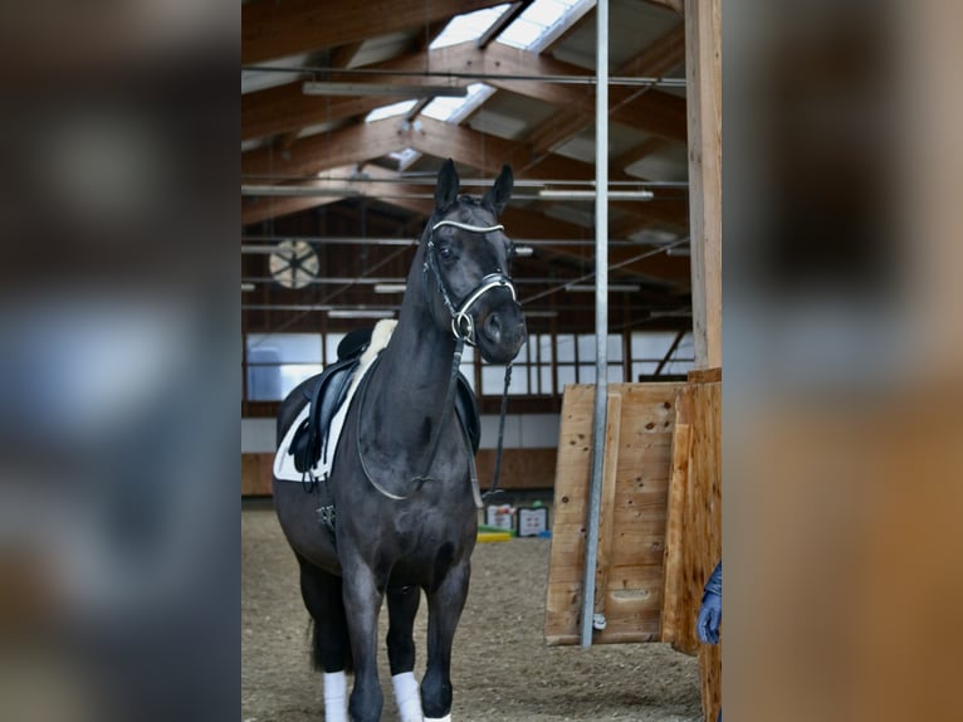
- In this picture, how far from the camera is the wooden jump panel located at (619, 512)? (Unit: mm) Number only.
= 4899
